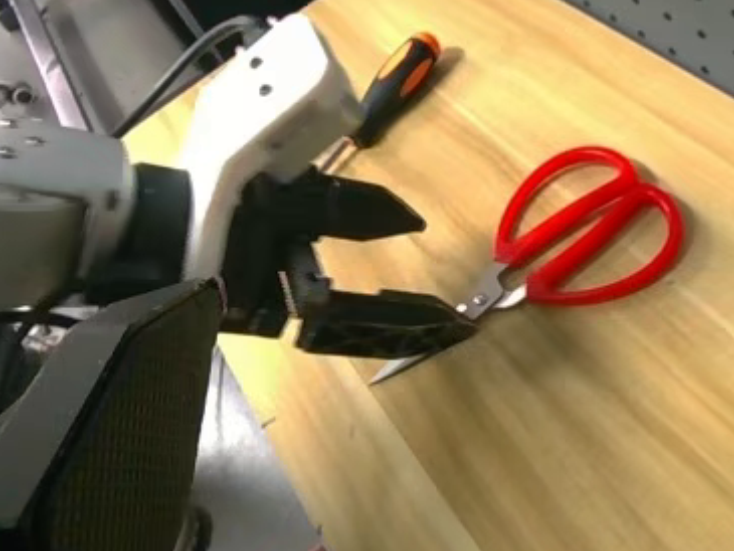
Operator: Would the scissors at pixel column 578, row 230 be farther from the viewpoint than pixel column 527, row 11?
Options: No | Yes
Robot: No
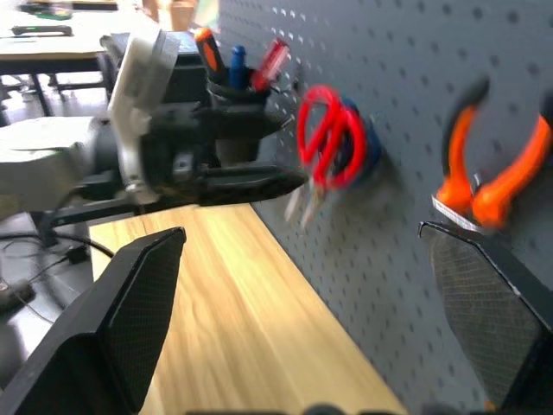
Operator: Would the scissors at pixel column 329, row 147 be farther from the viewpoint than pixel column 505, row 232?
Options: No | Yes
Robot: Yes
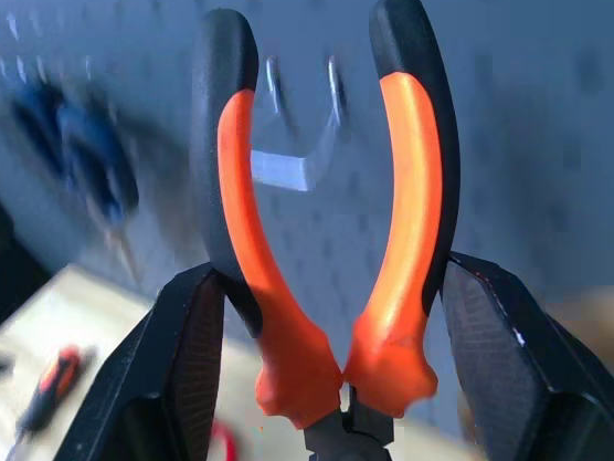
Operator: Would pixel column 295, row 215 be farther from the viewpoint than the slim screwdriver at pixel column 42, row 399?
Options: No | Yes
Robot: No
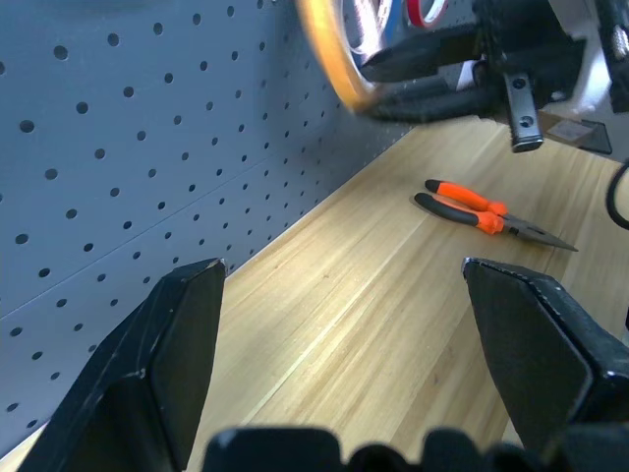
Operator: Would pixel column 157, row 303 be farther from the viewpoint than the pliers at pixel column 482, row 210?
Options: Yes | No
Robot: No
